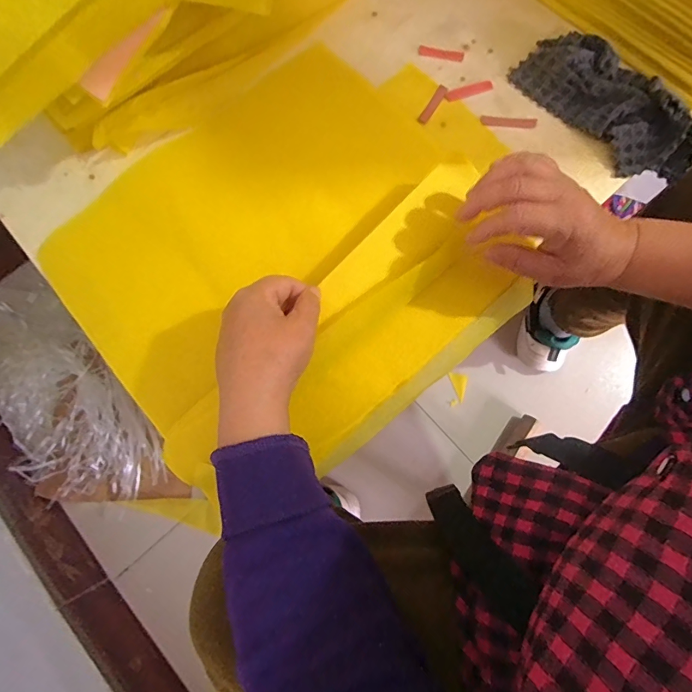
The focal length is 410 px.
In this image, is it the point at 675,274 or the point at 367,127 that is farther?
the point at 367,127

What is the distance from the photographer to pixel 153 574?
0.731m

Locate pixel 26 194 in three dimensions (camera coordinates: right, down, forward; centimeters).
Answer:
(-31.9, -15.1, 41.4)

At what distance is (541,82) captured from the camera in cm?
41.6

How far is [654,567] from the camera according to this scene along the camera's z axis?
0.605 ft

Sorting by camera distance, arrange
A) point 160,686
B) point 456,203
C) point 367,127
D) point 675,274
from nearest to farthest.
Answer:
point 675,274, point 456,203, point 367,127, point 160,686

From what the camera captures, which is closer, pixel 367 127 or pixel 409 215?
pixel 409 215

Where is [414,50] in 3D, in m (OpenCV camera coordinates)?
(0.073, -0.315, 0.442)

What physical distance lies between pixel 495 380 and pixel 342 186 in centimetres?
52.5

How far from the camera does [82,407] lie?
2.373 ft

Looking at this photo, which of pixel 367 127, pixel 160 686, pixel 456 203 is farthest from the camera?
pixel 160 686

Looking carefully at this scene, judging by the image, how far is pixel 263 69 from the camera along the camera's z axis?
44.1cm

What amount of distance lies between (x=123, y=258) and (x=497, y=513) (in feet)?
1.255

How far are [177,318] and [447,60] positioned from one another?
38.1 cm

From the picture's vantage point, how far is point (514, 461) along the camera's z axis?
0.320 meters

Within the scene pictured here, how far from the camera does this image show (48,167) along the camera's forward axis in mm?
420

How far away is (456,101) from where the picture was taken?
16.61 inches

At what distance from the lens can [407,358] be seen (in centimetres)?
36.4

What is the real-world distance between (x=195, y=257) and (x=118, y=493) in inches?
22.05

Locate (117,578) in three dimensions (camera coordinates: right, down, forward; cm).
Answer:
(-39.7, 40.4, 72.1)

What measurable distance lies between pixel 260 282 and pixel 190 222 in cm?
14.1

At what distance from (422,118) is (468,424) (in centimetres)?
53.1
